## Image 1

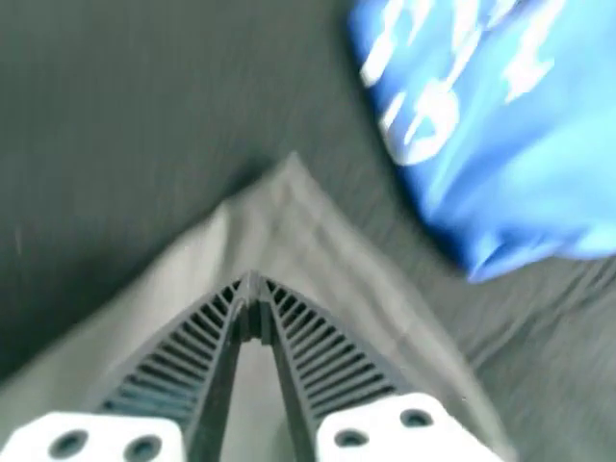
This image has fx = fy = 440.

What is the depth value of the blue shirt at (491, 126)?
The depth of the blue shirt at (491, 126) is 0.194 meters.
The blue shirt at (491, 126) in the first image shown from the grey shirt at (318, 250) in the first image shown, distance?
From the blue shirt at (491, 126) in the first image shown to the grey shirt at (318, 250) in the first image shown it is 0.094 meters.
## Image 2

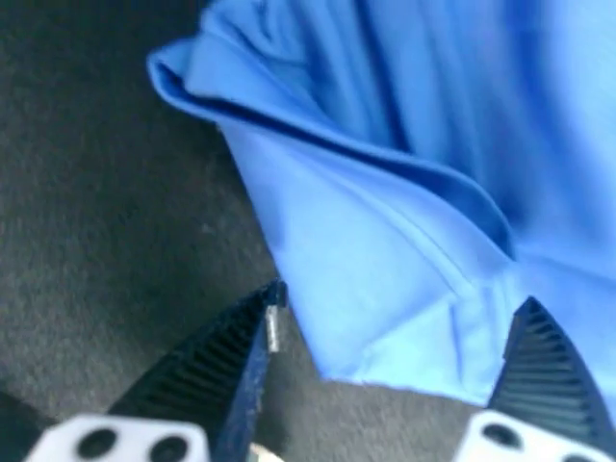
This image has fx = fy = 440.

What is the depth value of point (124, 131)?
Measured from the camera, point (124, 131) is 0.139 meters away.
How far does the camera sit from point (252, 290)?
The depth of point (252, 290) is 0.167 meters.
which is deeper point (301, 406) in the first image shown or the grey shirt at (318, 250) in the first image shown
Comparing how far point (301, 406) in the first image shown and the grey shirt at (318, 250) in the first image shown are from the camera, the farther is the grey shirt at (318, 250) in the first image shown.
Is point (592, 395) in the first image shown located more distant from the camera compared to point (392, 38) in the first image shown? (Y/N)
N
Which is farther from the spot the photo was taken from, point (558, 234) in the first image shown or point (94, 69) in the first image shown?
Between point (558, 234) in the first image shown and point (94, 69) in the first image shown, the greater distance from the camera belongs to point (94, 69) in the first image shown.
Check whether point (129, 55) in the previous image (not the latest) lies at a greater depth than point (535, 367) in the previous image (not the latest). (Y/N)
Y
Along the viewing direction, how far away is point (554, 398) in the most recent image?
The estimated depth of point (554, 398) in the most recent image from the camera is 0.085 meters.
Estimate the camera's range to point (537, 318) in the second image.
Point (537, 318) in the second image appears at a camera distance of 0.110 meters.
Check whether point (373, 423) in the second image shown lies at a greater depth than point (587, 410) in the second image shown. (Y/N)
Y
